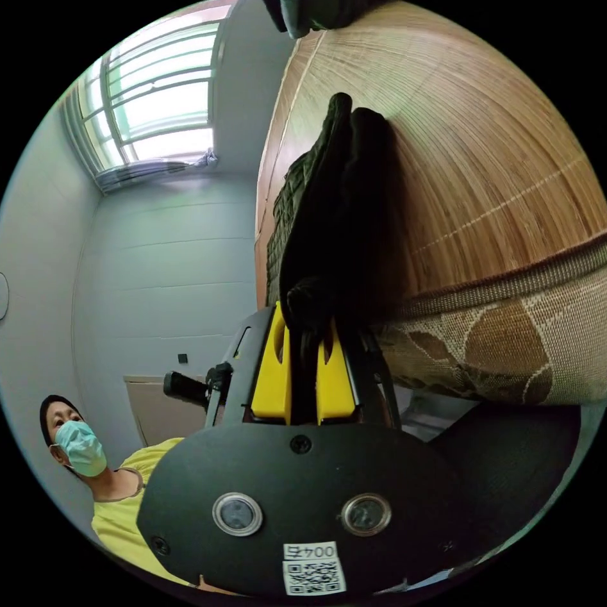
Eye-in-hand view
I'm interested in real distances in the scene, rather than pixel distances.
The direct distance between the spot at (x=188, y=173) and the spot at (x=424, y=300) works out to 3.02 meters.
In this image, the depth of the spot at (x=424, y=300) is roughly 0.11 meters.
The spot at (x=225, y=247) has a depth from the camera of 1.89 meters.
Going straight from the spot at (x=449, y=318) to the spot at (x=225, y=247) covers 2.15 meters.
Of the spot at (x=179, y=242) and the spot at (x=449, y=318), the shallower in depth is the spot at (x=449, y=318).
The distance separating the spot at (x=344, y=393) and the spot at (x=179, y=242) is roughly 2.33 meters.
